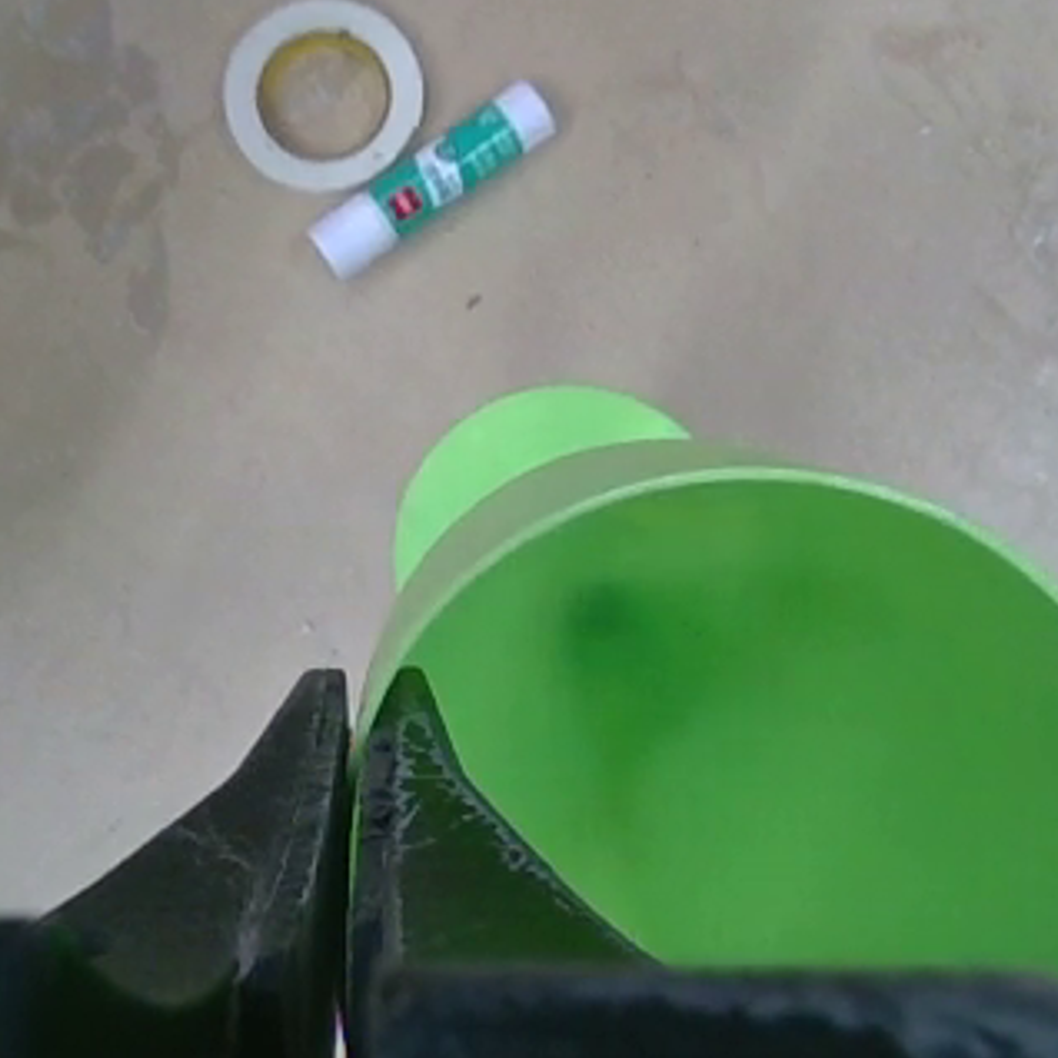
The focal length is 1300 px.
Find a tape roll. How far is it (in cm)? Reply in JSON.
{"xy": [324, 21], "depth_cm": 40.4}
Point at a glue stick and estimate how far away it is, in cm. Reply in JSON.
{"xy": [484, 141], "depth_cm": 39.3}
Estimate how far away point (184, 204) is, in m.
0.413
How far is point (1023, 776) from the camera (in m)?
0.147
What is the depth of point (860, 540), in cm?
16.3
